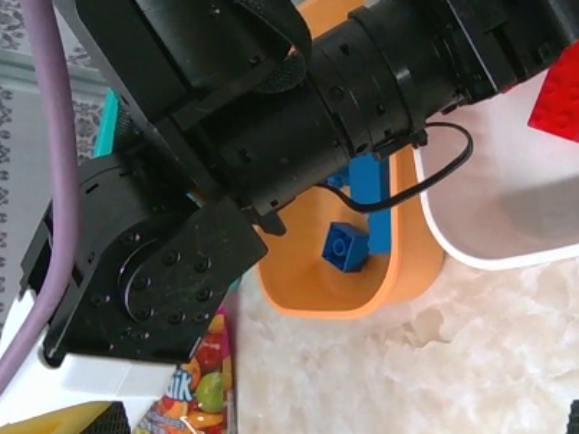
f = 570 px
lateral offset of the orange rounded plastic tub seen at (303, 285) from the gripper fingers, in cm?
Maybe 3.5cm left.
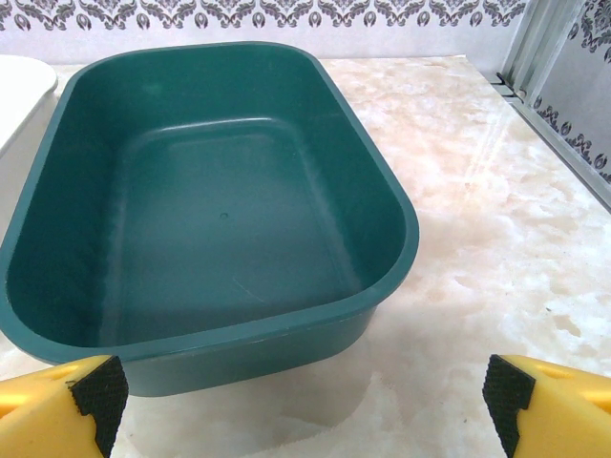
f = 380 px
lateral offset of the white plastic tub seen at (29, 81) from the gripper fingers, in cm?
Maybe 19.5cm left.
